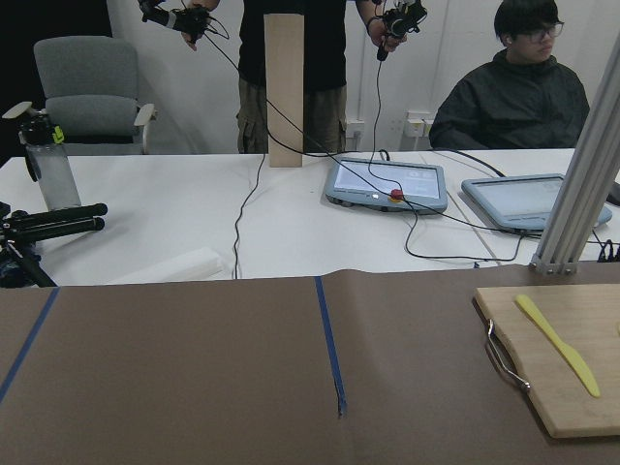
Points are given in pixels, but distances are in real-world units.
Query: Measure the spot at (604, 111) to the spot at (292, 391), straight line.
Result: approximately 53.9 cm
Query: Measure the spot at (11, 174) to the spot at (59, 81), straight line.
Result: approximately 105.1 cm
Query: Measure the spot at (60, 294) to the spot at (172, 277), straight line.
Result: approximately 21.3 cm
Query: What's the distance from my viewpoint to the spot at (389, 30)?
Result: approximately 117.6 cm
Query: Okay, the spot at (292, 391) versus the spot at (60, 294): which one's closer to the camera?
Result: the spot at (292, 391)
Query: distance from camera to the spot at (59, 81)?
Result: approximately 203.2 cm
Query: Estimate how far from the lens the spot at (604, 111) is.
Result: approximately 58.6 cm
